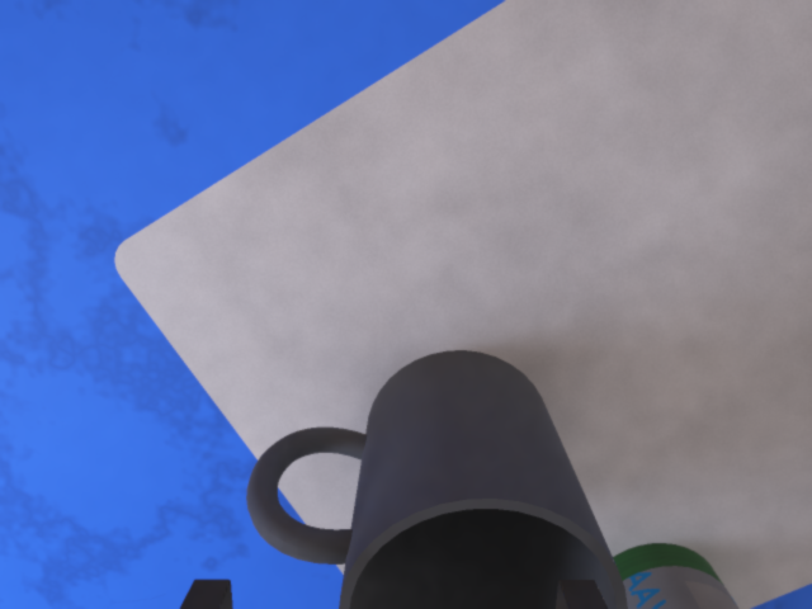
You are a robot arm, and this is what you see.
The mug: lateral and vertical shift needed to align the TCP? -> Correction is 1.3 cm right and 2.8 cm up.
For the gripper to line up with the spot at (492, 244), what vertical move in the gripper's frame is needed? -> Looks like 7.7 cm up.
L/R offset to the spot at (599, 420) from the tips? -> Estimate: 8.8 cm right.
Give me the depth of the mug. -> The camera is 17.2 cm from the mug.
